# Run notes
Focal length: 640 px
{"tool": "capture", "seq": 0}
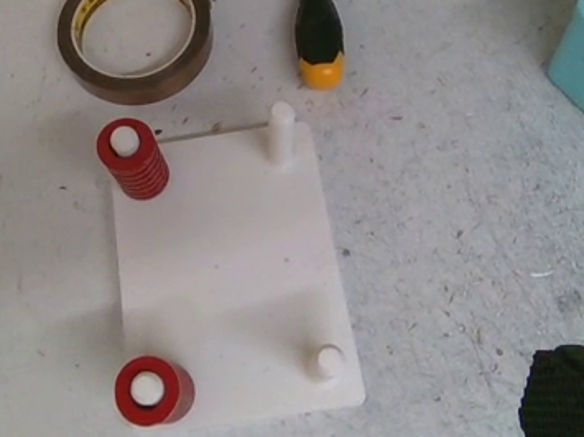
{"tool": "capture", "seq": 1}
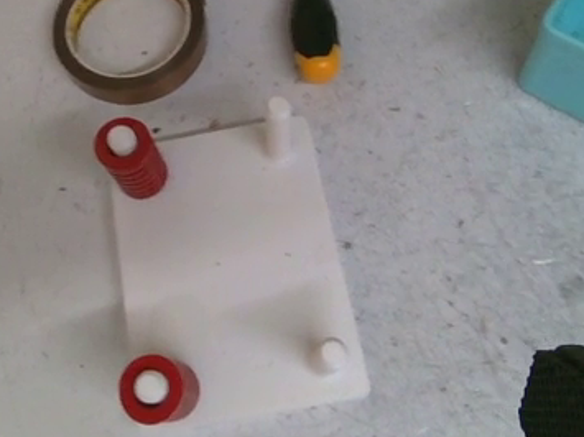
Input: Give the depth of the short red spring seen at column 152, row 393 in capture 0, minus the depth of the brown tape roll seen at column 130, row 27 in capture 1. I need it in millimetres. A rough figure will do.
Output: -151 mm
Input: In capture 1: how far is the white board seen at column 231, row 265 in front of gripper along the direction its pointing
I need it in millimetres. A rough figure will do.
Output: 219 mm
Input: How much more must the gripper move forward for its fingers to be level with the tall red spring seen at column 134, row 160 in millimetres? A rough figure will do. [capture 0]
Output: 220 mm
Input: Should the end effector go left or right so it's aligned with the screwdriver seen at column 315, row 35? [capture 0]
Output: Right
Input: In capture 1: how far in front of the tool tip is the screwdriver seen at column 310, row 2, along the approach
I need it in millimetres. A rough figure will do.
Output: 325 mm
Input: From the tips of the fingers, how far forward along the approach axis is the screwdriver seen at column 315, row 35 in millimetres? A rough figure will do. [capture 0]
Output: 309 mm
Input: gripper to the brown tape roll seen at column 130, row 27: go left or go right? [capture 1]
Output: Left
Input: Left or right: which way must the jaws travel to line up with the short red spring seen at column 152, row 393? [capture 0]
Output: Left
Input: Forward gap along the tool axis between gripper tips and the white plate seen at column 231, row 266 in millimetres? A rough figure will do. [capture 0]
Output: 219 mm
